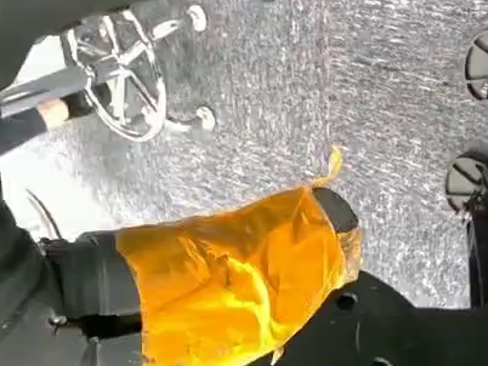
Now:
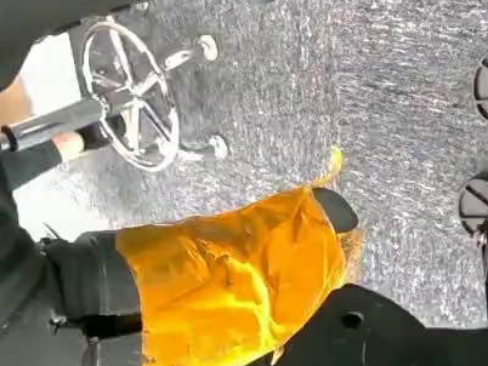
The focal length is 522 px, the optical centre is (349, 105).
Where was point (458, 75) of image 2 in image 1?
[449, 54]
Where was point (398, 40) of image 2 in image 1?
[391, 17]
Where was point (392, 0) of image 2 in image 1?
out of view
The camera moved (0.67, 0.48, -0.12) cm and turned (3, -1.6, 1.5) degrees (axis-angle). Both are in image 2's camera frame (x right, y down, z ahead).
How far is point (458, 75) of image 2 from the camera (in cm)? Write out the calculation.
In image 1: (449, 54)
Lens distortion: small
With the camera's turn undone = (449, 54) rotated by (-3, 1.6, -1.5) degrees = (463, 78)
Shift in x = 463 - 458 = 5 px, too small to triangulate
Depth by eye ≈ 69.9 cm
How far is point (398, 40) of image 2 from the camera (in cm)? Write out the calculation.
In image 1: (391, 17)
Lens distortion: small
With the camera's turn undone = (391, 17) rotated by (-3, 1.6, -1.5) degrees = (403, 43)
Shift in x = 403 - 398 = 5 px, too small to triangulate
Depth by eye ≈ 73.1 cm
